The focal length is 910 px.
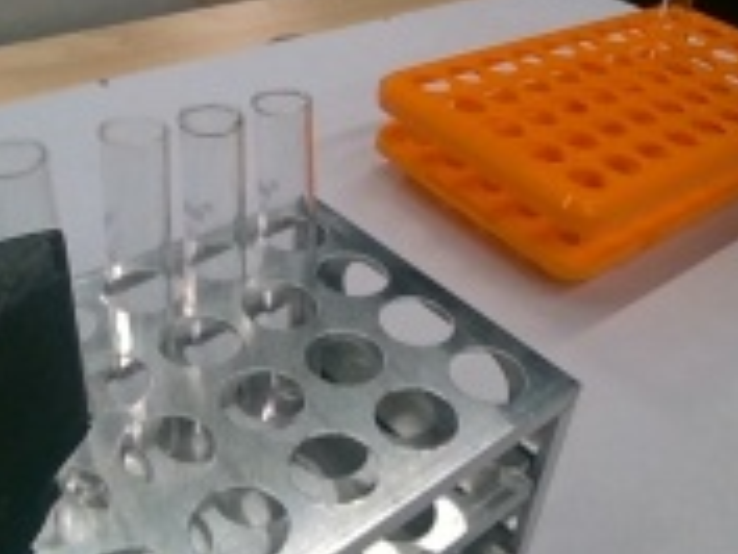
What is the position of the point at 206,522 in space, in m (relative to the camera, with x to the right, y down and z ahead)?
(-0.030, 0.045, 0.172)

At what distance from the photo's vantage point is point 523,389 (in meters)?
0.210

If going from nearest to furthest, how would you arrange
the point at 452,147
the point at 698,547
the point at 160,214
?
1. the point at 160,214
2. the point at 698,547
3. the point at 452,147

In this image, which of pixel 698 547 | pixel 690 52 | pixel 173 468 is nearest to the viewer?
pixel 173 468

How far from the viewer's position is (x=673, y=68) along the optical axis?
45.1 cm

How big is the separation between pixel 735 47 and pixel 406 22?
0.672 feet

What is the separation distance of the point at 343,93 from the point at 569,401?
1.004ft

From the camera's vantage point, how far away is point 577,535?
0.269m

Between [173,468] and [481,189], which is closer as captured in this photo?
[173,468]

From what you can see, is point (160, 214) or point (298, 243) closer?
point (160, 214)

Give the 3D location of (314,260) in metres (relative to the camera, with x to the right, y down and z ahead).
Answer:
(-0.014, -0.005, 0.240)

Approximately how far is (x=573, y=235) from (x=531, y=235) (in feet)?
0.057

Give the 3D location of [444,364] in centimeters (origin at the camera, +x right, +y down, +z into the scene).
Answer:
(1.8, 2.0, 21.2)

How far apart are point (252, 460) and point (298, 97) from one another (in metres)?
0.094

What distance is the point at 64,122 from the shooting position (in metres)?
0.426

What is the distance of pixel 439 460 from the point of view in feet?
0.622

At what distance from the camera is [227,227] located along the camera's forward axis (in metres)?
0.227

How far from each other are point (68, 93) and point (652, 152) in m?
0.279

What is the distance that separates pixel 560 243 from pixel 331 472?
198 millimetres

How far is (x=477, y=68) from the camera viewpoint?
0.415 m

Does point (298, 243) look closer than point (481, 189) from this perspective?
Yes

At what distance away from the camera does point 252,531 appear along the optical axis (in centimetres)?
17.1

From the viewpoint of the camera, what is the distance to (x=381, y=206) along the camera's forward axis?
0.403m
